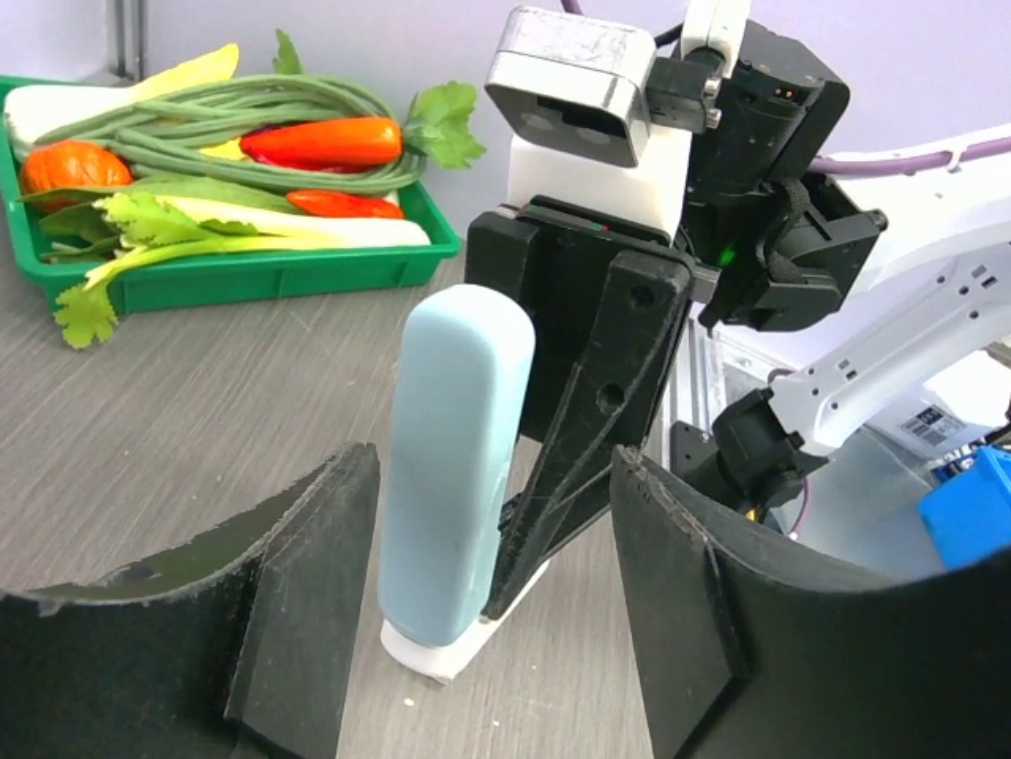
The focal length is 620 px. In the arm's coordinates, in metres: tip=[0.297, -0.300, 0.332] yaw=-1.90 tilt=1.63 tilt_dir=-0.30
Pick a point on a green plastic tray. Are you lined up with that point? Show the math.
Green plastic tray: pixel (206, 280)
Going straight down, the gripper lands at: (492, 458)
Offset right in the picture ≈ -0.158 m
Offset up in the picture ≈ 0.323 m
Picture right, in the arm's axes = (cos(yaw), sin(yaw)) = (cos(-1.90), sin(-1.90)) = (-0.323, -0.946)
Picture up, in the arm's axes = (-sin(yaw), cos(yaw)) = (0.946, -0.323)
Move = offset right × picture right + offset up × picture up = -0.158 × (-0.323, -0.946) + 0.323 × (0.946, -0.323) = (0.357, 0.045) m
Goal = tip + move = (0.297, -0.300) + (0.357, 0.045) = (0.654, -0.255) m
Distance to move = √(0.357² + 0.045²) = 0.360 m
Lined up (within 0.02 m)? 0.360 ≥ 0.02, so no
